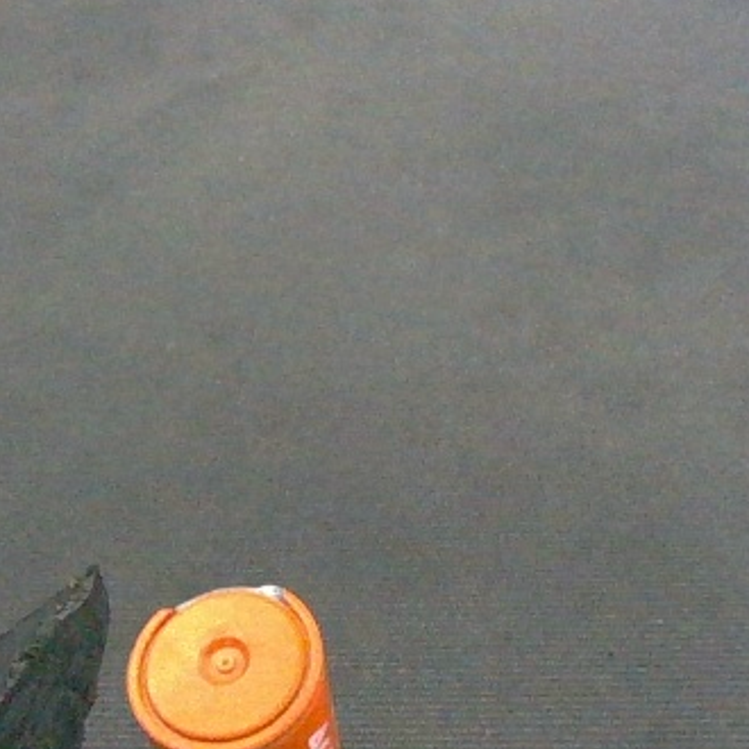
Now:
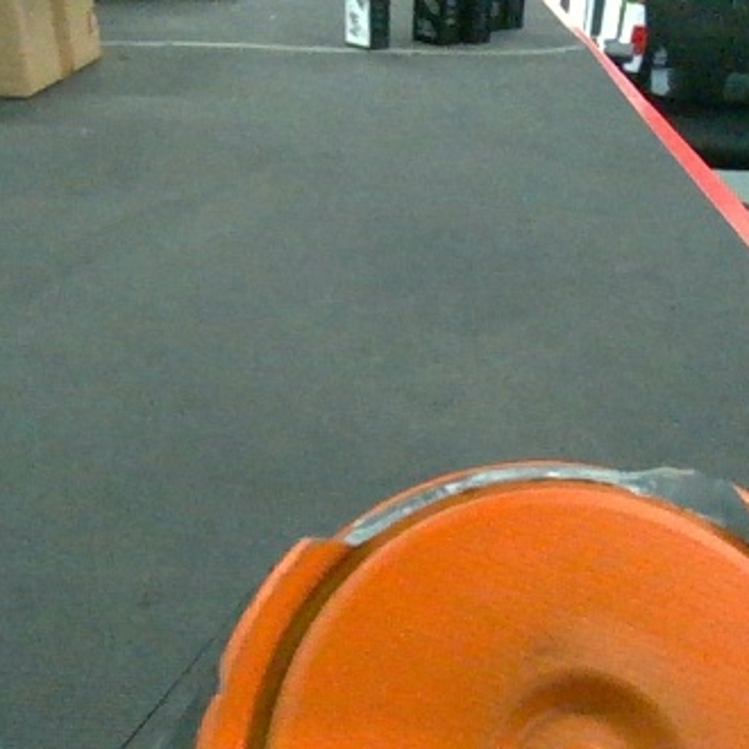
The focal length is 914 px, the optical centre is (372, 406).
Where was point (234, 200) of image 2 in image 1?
[289, 78]
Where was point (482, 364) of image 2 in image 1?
[672, 329]
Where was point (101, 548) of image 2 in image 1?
hidden
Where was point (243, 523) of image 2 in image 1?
[395, 640]
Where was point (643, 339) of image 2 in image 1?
out of view
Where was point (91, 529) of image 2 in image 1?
hidden
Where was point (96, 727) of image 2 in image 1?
out of view
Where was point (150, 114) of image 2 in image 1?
out of view
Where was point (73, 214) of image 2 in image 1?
[86, 111]
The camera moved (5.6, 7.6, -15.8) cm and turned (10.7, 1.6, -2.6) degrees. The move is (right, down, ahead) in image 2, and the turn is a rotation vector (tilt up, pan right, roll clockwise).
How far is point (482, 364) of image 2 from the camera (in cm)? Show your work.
Match in image 1: (672, 329)
Lens distortion: small
With the camera's turn undone = (672, 329) rotated by (-10.7, -1.6, 2.6) degrees = (644, 513)
Shift in x = 644 - 482 = 162 px
Pixels from centre = 644 - 372 = 272 px
Depth = (focal length × move right - pixels from centre × move ahead) / shift = (914 × 5.6 - 272 × (-15.8)) / 162 = (5118.4 - (-4297.6)) / 162 = 9416 / 162 = 58.1 cm
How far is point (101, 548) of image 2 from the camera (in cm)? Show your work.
Match in image 1: hidden, so can't triangulate
Depth by eye ≈ 42.3 cm
